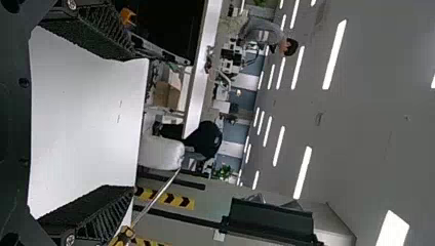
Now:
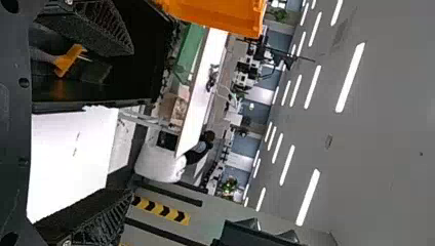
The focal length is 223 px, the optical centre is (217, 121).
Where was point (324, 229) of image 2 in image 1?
[321, 200]
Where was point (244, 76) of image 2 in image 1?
[229, 63]
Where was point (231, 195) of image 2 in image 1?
[226, 181]
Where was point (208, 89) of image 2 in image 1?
[207, 71]
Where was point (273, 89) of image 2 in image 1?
[257, 75]
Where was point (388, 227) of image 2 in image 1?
[380, 188]
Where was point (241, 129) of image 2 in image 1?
[230, 117]
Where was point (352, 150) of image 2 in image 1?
[341, 123]
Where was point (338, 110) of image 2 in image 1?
[324, 87]
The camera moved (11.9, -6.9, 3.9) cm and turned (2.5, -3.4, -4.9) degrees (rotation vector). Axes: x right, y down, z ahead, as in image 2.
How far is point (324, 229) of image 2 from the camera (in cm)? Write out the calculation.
In image 1: (321, 200)
Lens distortion: small
Without the rotation = (321, 200) rotated by (-2.5, 3.4, 4.9) degrees = (332, 223)
Disparity in x = 332 - 324 = 8 px, too small to triangulate
Estimated depth ≈ 329.8 cm
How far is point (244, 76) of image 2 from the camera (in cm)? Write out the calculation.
In image 1: (229, 63)
Lens distortion: small
Without the rotation = (229, 63) rotated by (-2.5, 3.4, 4.9) degrees = (247, 75)
Disparity in x = 247 - 244 = 3 px, too small to triangulate
Estimated depth ≈ 906.5 cm
